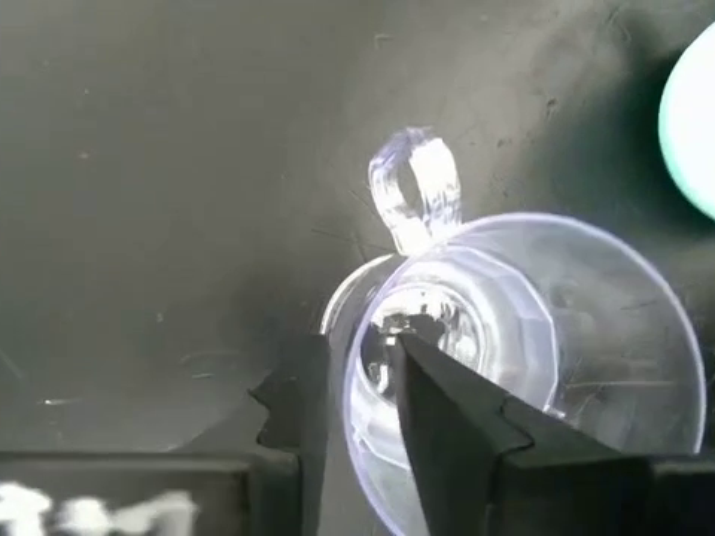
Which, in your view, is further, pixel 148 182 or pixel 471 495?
pixel 148 182

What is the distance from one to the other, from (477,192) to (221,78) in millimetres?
103

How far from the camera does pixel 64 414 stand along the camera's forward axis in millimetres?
155

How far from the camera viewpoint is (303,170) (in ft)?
0.569

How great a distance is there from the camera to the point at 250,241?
16.9 centimetres

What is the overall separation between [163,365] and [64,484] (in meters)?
0.139

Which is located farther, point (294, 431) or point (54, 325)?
point (54, 325)

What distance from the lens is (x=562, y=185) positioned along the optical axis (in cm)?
19.0

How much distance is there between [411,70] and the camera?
18.2 cm

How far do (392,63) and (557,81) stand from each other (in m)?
0.065

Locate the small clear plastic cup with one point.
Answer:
(520, 358)

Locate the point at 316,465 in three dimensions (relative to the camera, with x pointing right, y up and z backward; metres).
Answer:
(-0.006, -0.030, -0.073)

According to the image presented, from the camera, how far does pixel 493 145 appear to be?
0.186m

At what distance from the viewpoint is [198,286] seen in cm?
16.5

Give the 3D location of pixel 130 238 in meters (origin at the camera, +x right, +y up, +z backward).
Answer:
(-0.080, 0.010, -0.162)

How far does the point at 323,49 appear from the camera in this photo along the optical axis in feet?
0.581

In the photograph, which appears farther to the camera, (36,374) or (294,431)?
(36,374)

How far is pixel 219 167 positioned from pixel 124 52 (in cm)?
5.4
